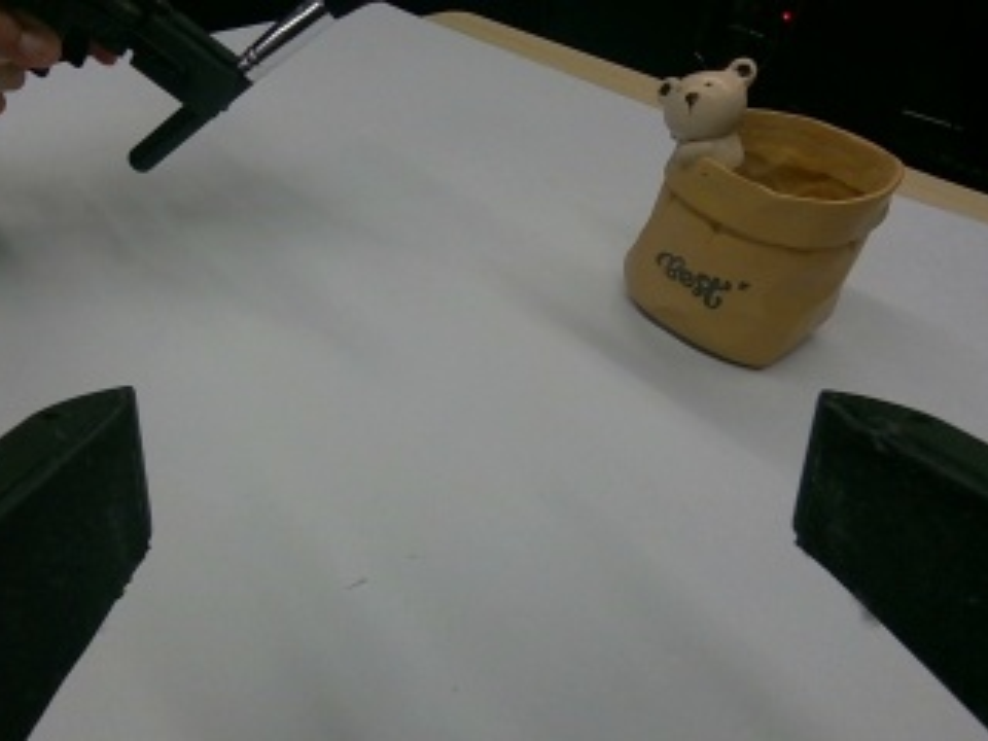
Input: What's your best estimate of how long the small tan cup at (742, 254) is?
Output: 9.9 centimetres.
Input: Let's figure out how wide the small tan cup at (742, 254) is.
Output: 7.1 centimetres.
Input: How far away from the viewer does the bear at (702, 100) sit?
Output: 23.2 centimetres.
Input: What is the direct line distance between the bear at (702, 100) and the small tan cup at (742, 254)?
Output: 5.6 centimetres.
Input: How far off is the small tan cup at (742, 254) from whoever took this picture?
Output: 24.3 centimetres.
